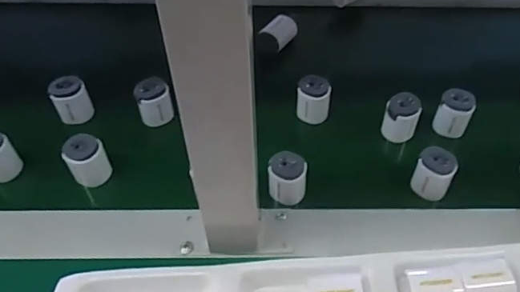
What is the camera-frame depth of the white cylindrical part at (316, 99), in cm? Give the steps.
Edge pixels: (313, 74), (313, 125)
Physical span across the view ≈ 4.9 cm
Apparent span = 125 − 74 = 51 px
Focal length ≈ 470 px
Depth = focal length × physical span / apparent span = 470 × 4.9 / 51 = 45.2 cm
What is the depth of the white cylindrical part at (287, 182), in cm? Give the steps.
Edge pixels: (287, 150), (287, 206)
Physical span across the view ≈ 4.6 cm
Apparent span = 206 − 150 = 56 px
Depth = focal length × physical span / apparent span = 470 × 4.6 / 56 = 38.6 cm
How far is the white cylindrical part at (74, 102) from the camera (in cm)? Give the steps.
Edge pixels: (61, 76), (81, 124)
Physical span across the view ≈ 4.9 cm
Apparent span = √((81 − 61)² + (124 − 76)²) = 52 px
Depth = focal length × physical span / apparent span = 470 × 4.9 / 52 = 44.3 cm
